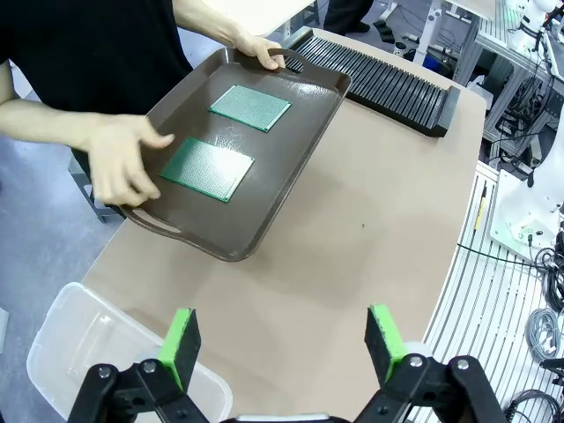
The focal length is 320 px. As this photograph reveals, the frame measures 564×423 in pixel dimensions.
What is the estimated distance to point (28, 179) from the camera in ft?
5.557

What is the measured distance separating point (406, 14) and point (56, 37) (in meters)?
3.304

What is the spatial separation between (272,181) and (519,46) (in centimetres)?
163.0

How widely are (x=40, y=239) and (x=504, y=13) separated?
321.2 cm

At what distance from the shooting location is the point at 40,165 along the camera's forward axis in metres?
1.745

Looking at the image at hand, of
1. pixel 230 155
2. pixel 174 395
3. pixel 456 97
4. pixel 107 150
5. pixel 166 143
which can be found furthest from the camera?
pixel 456 97

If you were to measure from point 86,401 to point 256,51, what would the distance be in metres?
0.593

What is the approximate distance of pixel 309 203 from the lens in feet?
1.968

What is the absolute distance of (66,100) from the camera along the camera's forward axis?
17.67 inches

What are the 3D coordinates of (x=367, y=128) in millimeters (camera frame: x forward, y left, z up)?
(686, -191, 198)

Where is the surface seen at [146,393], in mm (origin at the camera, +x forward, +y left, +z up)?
(85, 44, -58)

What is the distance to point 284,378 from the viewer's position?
45.8 centimetres

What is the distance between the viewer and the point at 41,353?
0.383m

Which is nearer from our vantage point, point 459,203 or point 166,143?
point 166,143

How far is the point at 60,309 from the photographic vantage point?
1.354ft

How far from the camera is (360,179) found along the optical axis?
24.55 inches

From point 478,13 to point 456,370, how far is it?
163.0cm

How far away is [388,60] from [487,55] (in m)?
1.631

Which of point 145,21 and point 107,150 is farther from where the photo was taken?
point 145,21

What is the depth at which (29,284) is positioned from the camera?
1.376 metres

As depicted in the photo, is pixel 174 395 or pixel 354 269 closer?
pixel 174 395

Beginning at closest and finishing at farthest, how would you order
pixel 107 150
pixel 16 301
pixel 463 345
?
pixel 107 150 < pixel 463 345 < pixel 16 301

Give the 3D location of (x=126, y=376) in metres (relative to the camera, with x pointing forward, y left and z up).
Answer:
(0.090, 0.054, -0.056)
